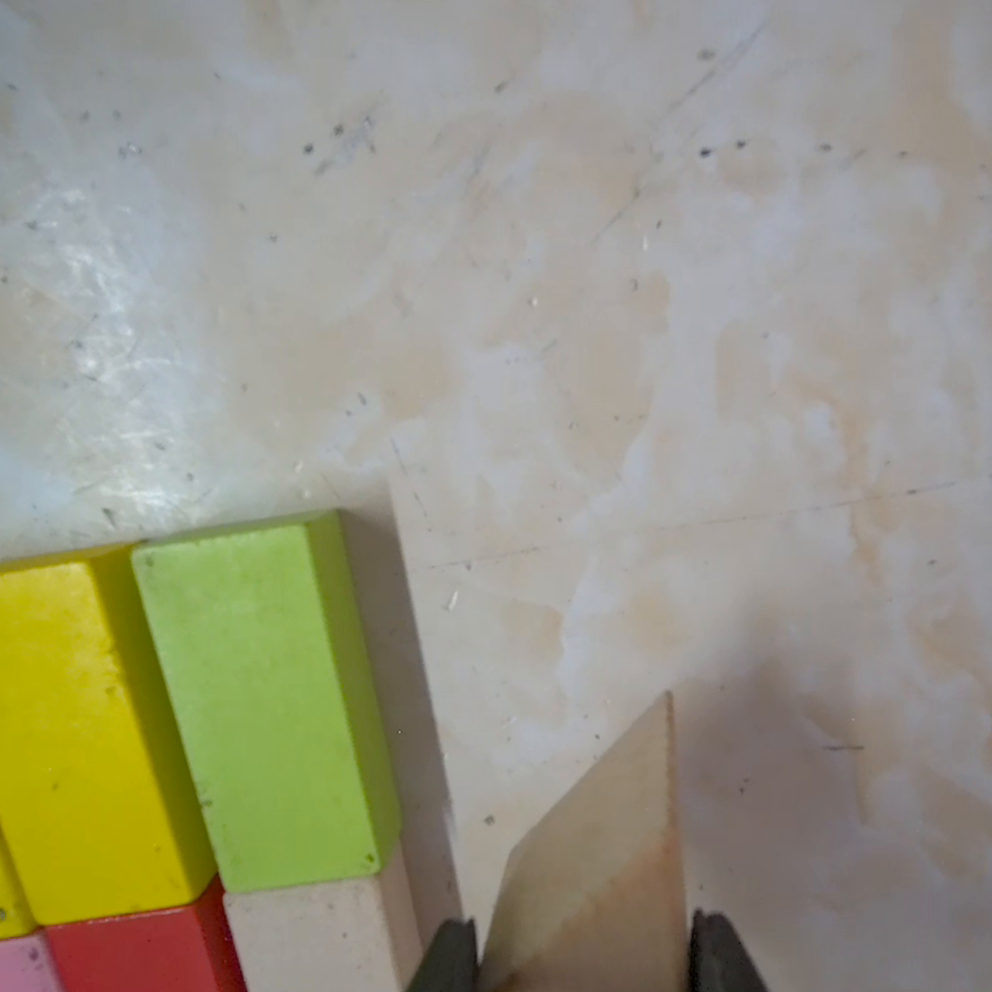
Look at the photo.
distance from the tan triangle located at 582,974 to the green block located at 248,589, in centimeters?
8
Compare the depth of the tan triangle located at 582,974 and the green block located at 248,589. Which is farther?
green block
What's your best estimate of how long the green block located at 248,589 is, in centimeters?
6
